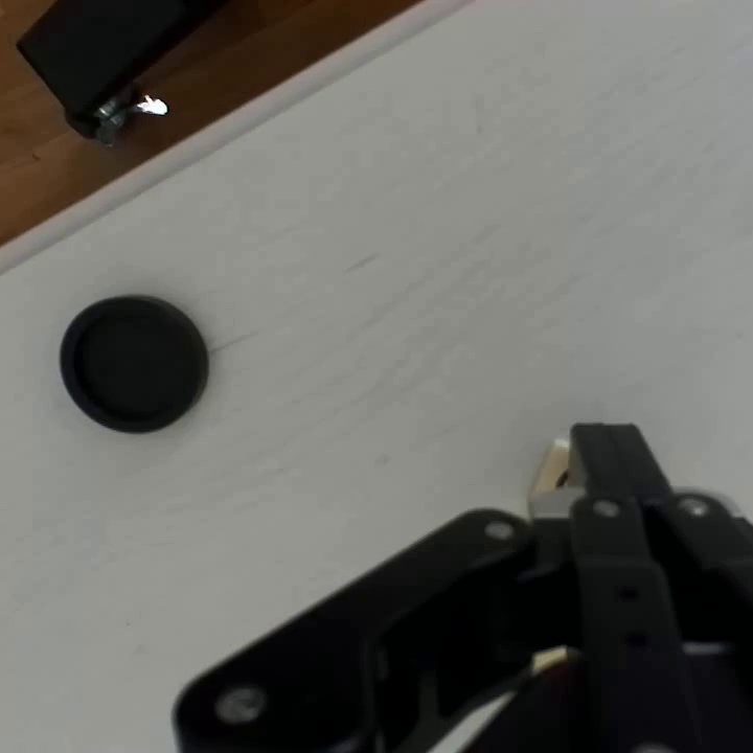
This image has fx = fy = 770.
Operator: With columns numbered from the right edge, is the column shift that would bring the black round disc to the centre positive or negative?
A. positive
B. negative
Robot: B. negative
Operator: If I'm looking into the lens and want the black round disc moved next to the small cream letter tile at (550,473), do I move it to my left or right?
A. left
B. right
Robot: A. left
